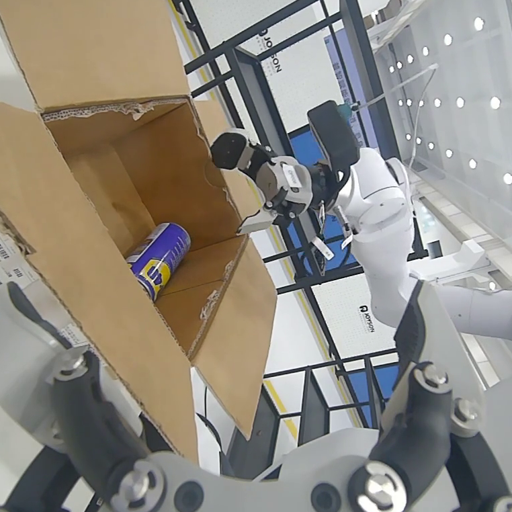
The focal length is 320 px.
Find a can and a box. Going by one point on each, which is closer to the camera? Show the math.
Can: pixel (162, 249), depth ≈ 46.0 cm
Box: pixel (70, 11), depth ≈ 24.1 cm
Comparison: 24.1 < 46.0
Closer to the camera: box
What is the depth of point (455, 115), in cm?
513.6
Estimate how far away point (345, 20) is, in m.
0.854
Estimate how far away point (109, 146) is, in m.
0.500
